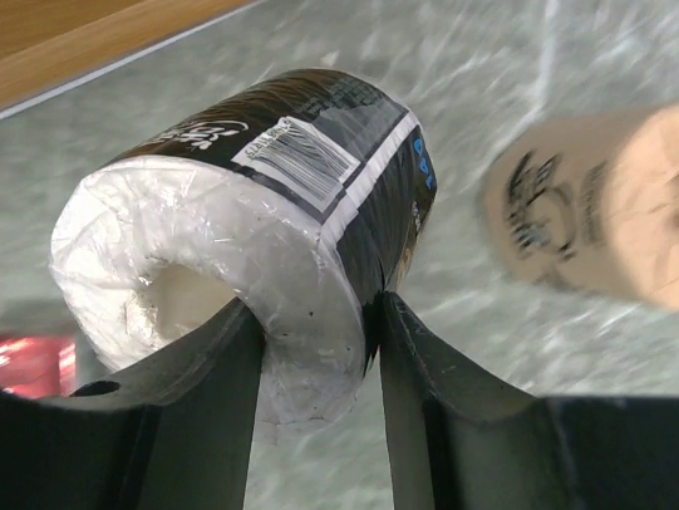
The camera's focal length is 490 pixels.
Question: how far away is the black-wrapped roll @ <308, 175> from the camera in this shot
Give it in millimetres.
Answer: Roughly 121 millimetres.

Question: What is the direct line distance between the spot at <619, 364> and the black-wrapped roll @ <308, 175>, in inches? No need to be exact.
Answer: Approximately 13 inches.

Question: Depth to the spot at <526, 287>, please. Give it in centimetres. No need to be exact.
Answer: Somewhere near 34 centimetres.

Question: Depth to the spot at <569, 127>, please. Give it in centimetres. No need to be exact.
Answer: About 27 centimetres.

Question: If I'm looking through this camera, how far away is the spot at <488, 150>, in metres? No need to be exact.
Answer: Roughly 0.33 metres from the viewpoint.

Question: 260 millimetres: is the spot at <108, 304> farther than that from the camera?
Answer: No

